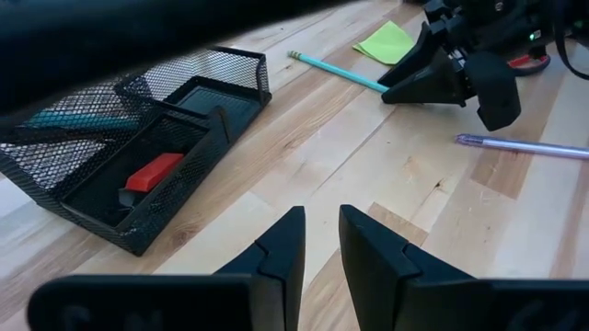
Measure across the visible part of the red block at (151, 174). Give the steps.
Actual size ≈ 4.9 cm
Opposite edges: (131, 190), (180, 153)
Size in the image = √((180 - 131)² + (190 - 153)²) = 61 px
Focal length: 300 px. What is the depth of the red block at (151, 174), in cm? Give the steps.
Depth = focal length × actual size / size in the image = 300 × 4.9 / 61 = 24.1 cm
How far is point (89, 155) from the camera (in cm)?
22.0
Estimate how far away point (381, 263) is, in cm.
6.6
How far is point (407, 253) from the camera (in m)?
0.07
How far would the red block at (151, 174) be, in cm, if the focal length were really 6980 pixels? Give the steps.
Depth = focal length × actual size / size in the image = 6980 × 4.9 / 61 = 560.7 cm
